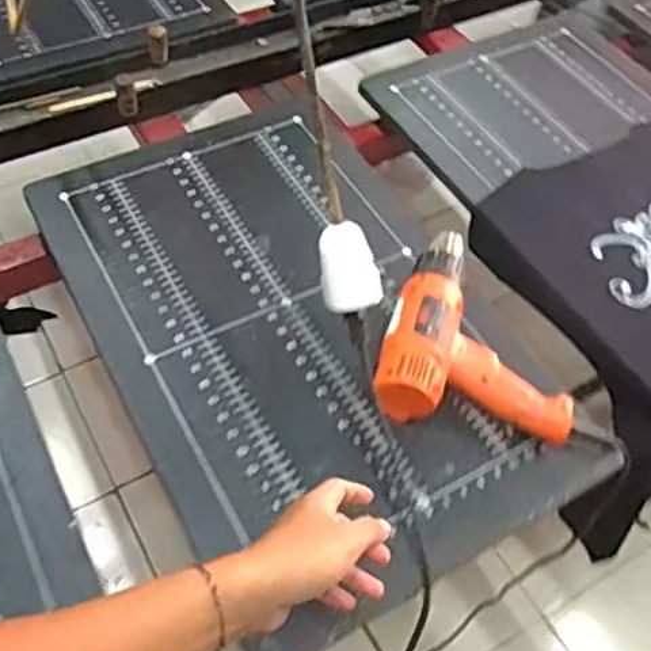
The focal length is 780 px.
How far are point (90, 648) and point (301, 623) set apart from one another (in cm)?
24.6

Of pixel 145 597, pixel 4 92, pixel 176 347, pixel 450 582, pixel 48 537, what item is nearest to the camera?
pixel 145 597

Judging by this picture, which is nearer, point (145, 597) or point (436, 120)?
point (145, 597)

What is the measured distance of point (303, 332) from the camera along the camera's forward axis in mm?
835

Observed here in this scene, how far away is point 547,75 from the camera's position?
1157 mm

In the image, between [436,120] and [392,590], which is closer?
[392,590]

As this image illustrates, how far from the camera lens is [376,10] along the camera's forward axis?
3.895ft

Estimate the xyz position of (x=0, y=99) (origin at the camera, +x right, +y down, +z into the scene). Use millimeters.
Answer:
(-435, -302, 986)

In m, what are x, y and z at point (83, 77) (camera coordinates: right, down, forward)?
(-0.340, -0.348, 1.042)

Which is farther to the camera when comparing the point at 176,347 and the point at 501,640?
the point at 501,640

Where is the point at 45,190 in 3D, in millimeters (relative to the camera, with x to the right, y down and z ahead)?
(-344, -166, 918)

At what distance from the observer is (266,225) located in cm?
92.6

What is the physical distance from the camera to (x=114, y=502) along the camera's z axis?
66.51 inches

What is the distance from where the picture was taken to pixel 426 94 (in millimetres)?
1087

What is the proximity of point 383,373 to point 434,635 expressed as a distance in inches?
33.36

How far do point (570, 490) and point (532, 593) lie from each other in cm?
104.7

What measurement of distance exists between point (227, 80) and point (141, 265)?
0.386 m

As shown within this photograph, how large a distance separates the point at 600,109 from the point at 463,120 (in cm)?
20.8

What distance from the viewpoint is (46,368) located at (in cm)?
183.3

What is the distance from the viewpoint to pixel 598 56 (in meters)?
1.205

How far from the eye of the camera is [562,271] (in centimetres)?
93.6

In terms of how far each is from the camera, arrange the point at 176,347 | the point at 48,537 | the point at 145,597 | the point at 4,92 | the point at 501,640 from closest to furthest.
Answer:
the point at 145,597
the point at 48,537
the point at 176,347
the point at 4,92
the point at 501,640

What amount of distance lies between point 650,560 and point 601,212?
98.2 centimetres
